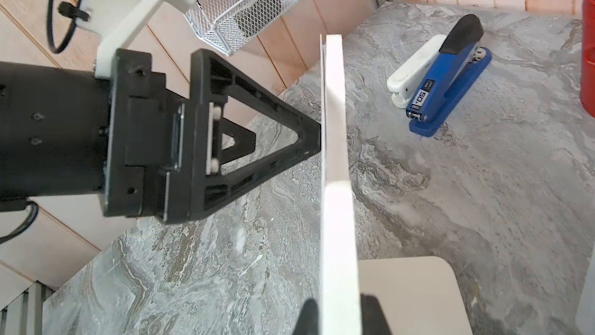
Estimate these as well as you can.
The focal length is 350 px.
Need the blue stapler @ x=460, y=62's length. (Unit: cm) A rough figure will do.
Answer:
around 15 cm
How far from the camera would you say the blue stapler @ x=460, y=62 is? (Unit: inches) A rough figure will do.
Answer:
17 in.
